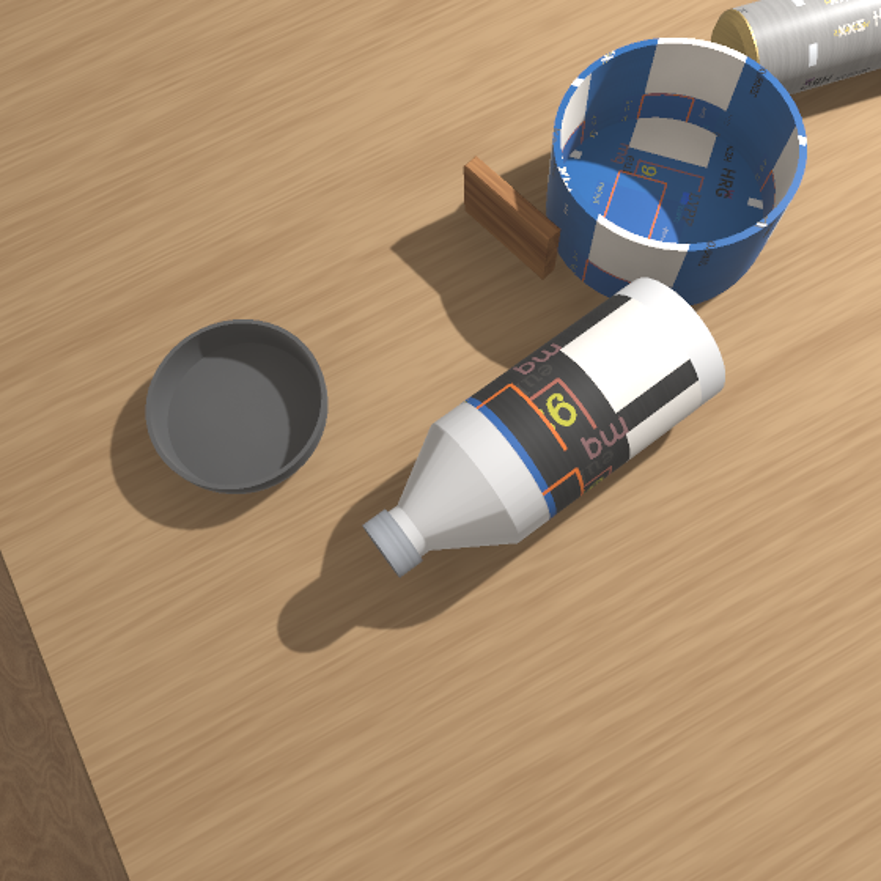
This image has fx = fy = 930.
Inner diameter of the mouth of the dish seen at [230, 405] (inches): 3.5 inches
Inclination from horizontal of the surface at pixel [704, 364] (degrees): 44°
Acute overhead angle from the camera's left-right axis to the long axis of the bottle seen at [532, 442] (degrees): 36°
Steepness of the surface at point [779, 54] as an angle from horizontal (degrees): 43°
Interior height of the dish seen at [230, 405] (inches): 0.7 inches
